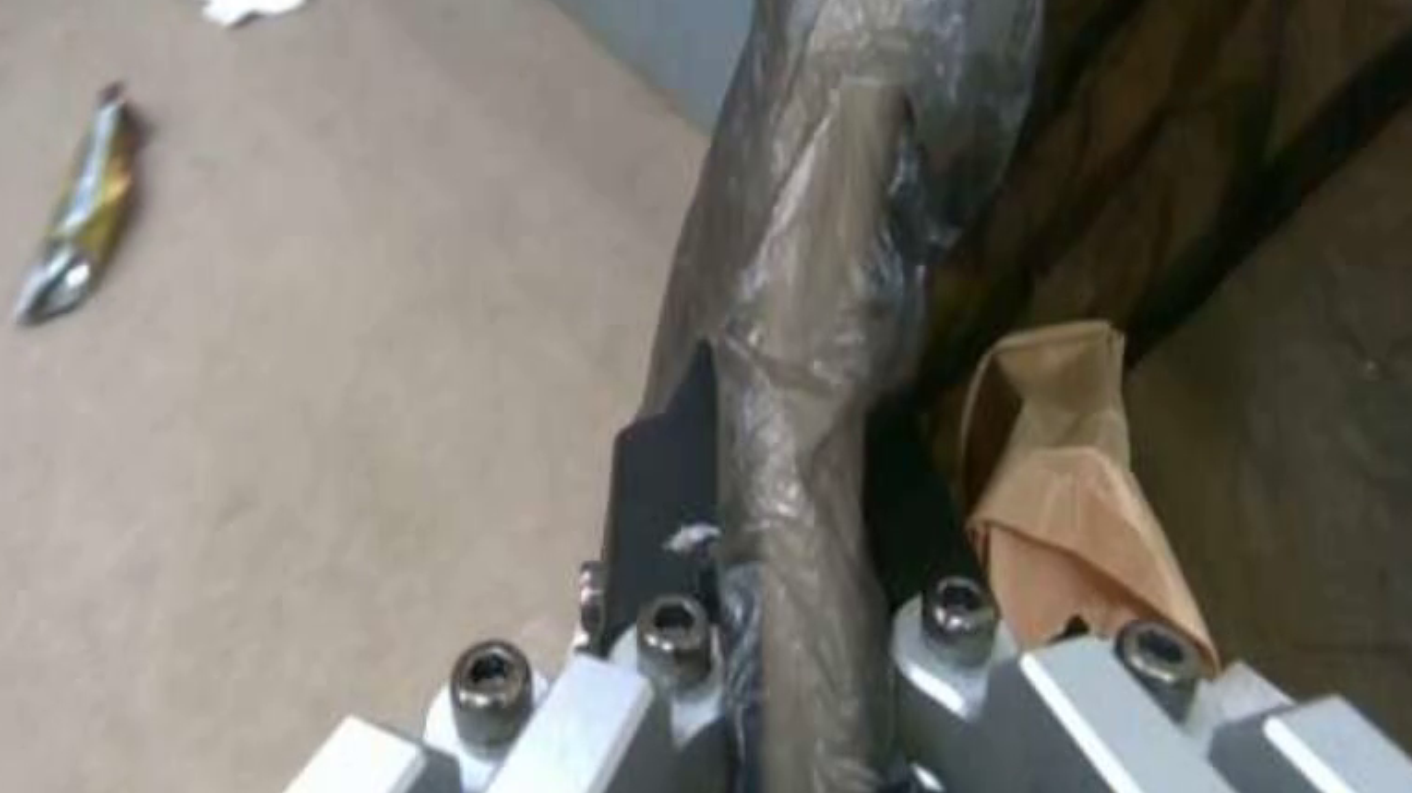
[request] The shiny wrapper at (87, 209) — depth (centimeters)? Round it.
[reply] Maybe 74 centimeters.
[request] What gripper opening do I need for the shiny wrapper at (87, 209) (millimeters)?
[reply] Probably around 56 millimeters.
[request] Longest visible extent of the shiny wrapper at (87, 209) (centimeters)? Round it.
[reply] 19 centimeters end to end.
